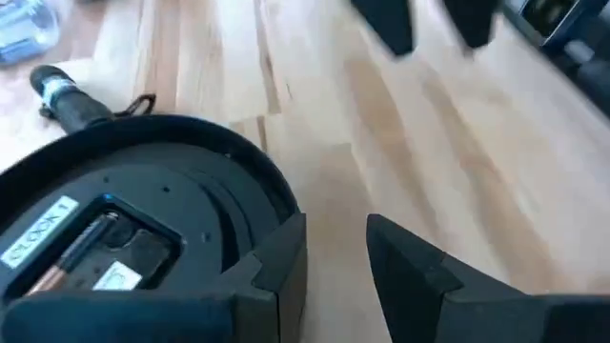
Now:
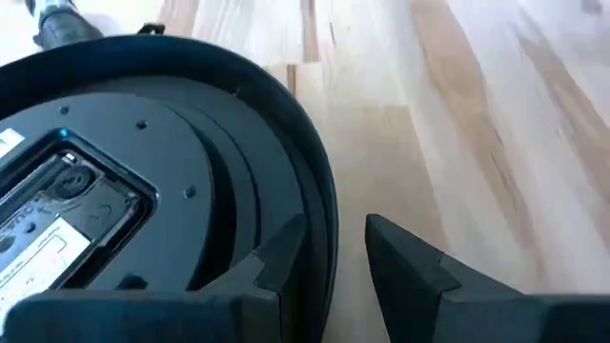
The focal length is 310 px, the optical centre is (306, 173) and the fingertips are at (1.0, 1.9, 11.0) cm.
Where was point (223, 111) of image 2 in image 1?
[218, 170]
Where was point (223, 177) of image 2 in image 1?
[227, 223]
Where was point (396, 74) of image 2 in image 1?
[339, 119]
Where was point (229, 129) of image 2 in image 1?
[225, 184]
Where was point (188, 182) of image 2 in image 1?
[204, 230]
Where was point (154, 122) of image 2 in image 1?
[175, 186]
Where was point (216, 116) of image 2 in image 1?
[215, 175]
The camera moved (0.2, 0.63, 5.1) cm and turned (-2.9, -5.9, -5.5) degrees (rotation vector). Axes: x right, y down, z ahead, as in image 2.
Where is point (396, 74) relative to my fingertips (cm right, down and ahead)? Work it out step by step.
In image 1: (339, 119)
Lens distortion: small
Corrected for the turn = (339, 119) rotated by (2.9, 5.9, 5.5) degrees = (378, 107)
Disparity in y = 107 - 74 = 33 px
Pixels from centre = 107 - 173 = -66 px
Depth = (focal length * move down - pixels from centre * move ahead) / disparity = (310 * 0.63 - (-66) * 5.1) / 33 = (195.3 - (-336.6)) / 33 = 531.9 / 33 = 16.1 cm
Right of the camera = (x - centre x) * depth / focal length = (396 - 306) * 16.1 / 310 = 4.7 cm
Down from the camera = (y - centre y) * depth / focal length = (74 - 173) * 16.1 / 310 = -5.1 cm
From the fingertips = (right, down, depth) - fingertips = (4.7, -5.1, 16.1) - (1.0, 1.9, 11.0) = (3.7, -7.0, 5.1) cm
Between the fingers? no
